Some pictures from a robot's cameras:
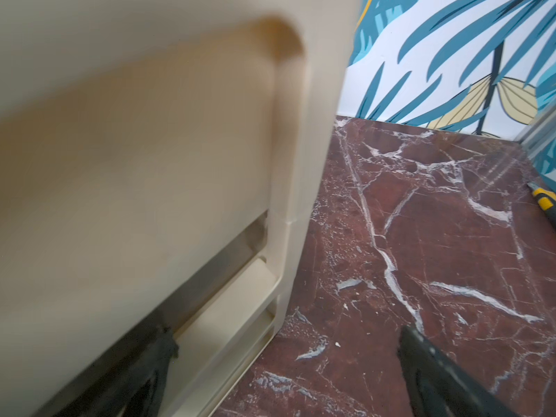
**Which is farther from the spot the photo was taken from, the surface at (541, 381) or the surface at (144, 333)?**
the surface at (541, 381)

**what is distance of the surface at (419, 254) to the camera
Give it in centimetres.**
32.0 cm

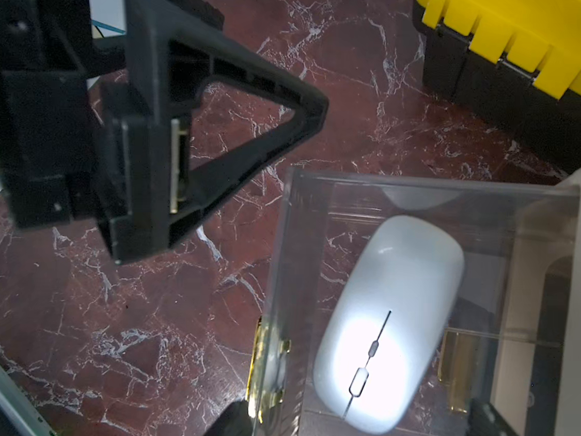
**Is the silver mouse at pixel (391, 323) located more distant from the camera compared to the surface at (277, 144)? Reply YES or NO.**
YES

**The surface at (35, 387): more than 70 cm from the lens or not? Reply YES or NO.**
NO

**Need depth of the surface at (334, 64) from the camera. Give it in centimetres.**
42.3 cm

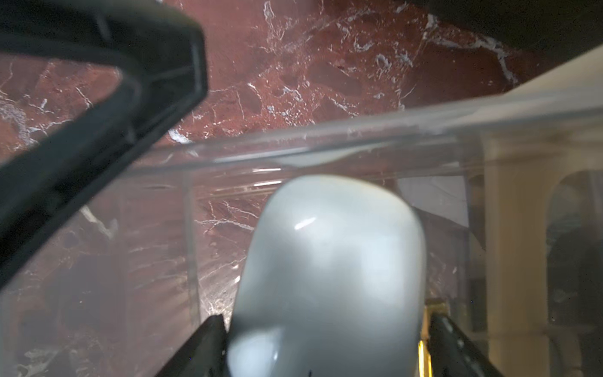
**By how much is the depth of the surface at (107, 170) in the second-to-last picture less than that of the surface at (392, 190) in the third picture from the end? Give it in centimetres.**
27.0 cm

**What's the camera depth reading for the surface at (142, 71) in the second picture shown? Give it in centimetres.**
9.2 cm

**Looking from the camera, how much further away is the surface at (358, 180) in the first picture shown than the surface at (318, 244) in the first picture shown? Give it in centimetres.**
7.1 cm

